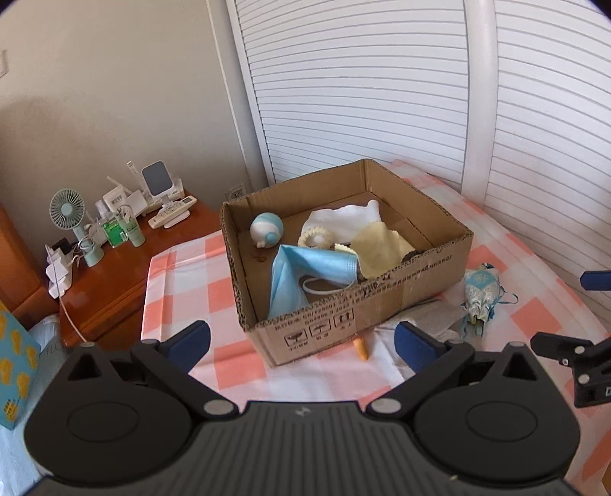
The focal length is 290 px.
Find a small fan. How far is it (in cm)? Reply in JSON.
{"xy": [67, 209], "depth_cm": 50.1}
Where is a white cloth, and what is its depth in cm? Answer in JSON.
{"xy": [346, 221], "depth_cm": 39.8}
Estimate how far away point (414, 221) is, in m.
0.368
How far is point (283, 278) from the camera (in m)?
0.282
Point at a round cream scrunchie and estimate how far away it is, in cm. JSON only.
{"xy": [321, 238], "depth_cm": 36.7}
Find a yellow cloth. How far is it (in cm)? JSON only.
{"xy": [380, 248], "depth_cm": 33.6}
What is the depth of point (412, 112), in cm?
48.4
